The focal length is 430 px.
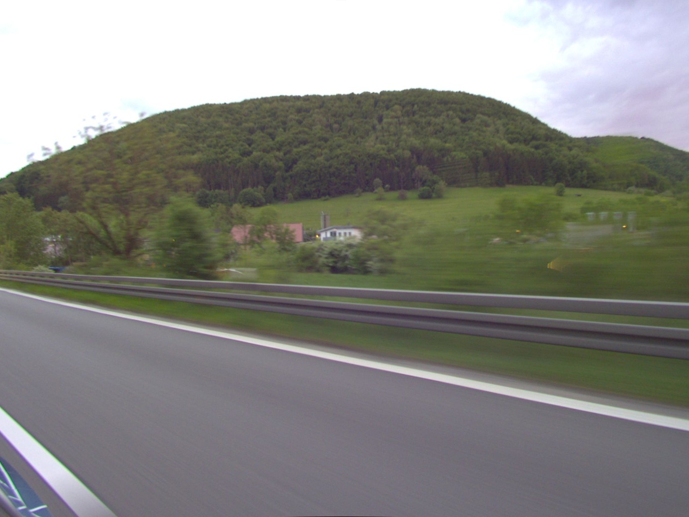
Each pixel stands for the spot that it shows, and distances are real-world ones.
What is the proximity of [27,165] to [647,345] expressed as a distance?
35749 mm

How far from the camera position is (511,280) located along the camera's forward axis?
10.5 m

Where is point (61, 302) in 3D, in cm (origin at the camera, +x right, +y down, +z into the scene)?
(-1114, 169, 1689)

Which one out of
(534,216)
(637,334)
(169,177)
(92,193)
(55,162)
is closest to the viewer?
(637,334)

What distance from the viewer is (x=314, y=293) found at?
8276mm

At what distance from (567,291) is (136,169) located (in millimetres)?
34450

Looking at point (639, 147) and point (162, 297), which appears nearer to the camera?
point (162, 297)

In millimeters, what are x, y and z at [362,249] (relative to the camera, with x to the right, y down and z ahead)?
(3185, -1520, 76910)

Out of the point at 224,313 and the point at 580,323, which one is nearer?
the point at 580,323

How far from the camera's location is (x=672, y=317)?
4686mm

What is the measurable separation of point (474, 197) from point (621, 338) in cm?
773

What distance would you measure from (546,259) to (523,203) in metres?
56.0

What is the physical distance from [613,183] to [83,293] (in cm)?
1973

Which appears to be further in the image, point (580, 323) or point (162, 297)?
point (162, 297)

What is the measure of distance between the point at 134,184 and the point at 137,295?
84.2ft

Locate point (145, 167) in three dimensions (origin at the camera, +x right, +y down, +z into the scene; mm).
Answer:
(-16452, -7304, 35537)

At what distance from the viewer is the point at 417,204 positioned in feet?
38.6

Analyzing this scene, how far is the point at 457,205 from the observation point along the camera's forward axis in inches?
437

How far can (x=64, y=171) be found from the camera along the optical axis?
31.0 m

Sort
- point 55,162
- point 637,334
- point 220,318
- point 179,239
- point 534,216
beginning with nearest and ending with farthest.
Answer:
point 637,334 < point 220,318 < point 179,239 < point 55,162 < point 534,216

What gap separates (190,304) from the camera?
11.2m

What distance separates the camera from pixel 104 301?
14.7 m

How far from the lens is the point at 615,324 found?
4.79 metres
